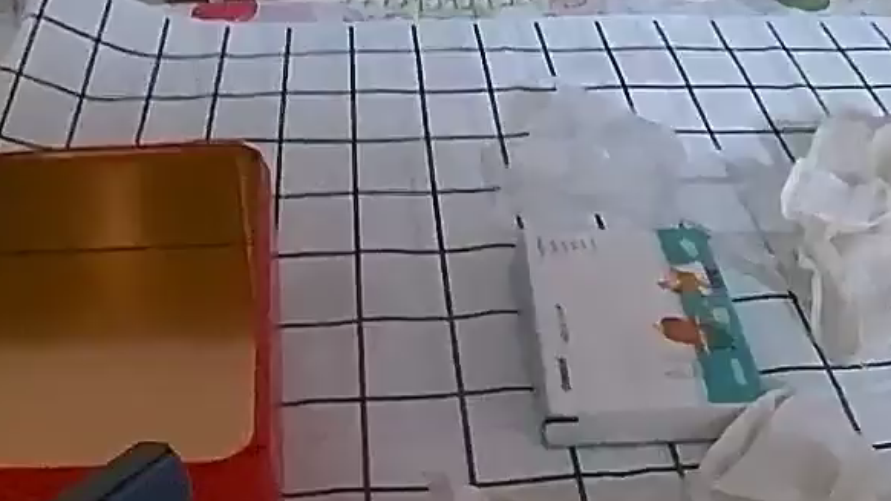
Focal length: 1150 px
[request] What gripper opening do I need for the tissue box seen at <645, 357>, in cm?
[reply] About 8.6 centimetres.
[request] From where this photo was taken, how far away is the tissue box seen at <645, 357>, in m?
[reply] About 0.445 metres.
